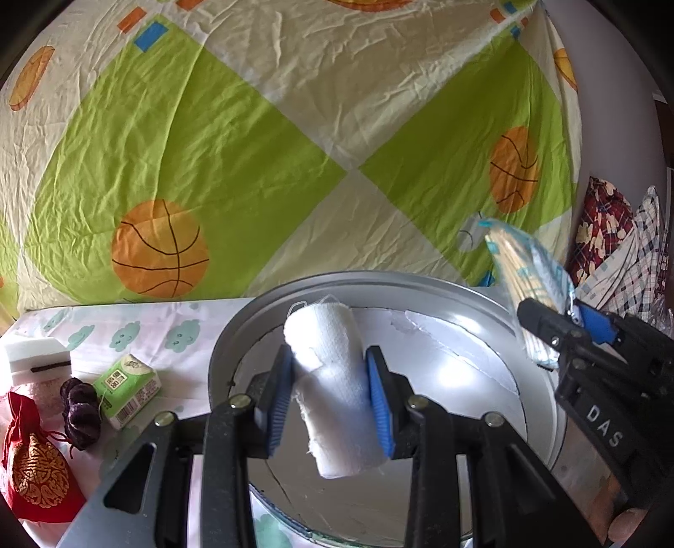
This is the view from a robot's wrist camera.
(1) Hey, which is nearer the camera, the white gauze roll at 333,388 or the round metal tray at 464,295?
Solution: white gauze roll
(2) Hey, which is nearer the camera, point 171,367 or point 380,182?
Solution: point 171,367
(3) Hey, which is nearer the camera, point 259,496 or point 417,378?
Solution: point 259,496
